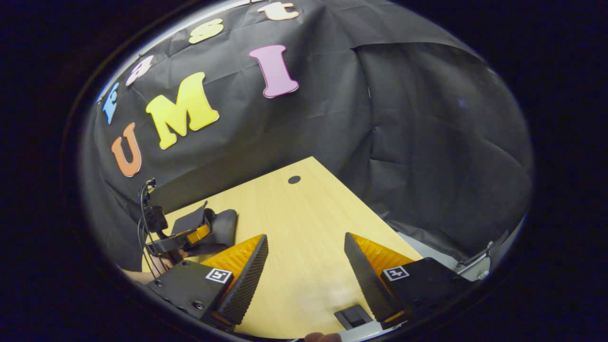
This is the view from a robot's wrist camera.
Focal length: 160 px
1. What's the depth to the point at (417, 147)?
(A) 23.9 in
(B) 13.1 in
(A)
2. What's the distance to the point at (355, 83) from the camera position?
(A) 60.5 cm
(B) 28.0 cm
(A)
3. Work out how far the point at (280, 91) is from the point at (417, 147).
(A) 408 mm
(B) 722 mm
(B)
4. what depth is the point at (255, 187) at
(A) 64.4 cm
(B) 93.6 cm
(A)
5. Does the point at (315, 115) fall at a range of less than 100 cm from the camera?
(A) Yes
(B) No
(A)
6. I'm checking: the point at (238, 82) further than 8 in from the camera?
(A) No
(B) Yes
(B)
